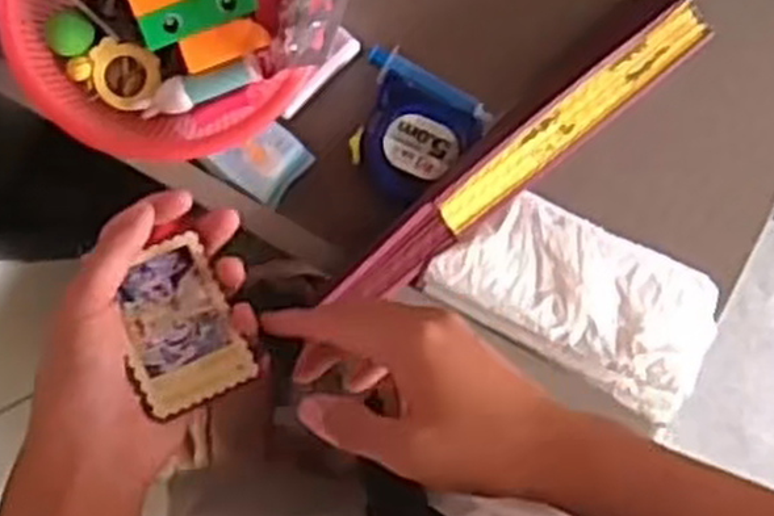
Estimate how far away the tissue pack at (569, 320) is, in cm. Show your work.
Edges: (444, 251), (690, 394)
Physical size ≈ 15.8 cm
Apparent size = √((690 - 444)² + (394 - 251)²) = 285 px
Focal length ≈ 1050 px
Distance from the camera = focal length × physical size / apparent size = 1050 × 15.8 / 285 = 58.2 cm
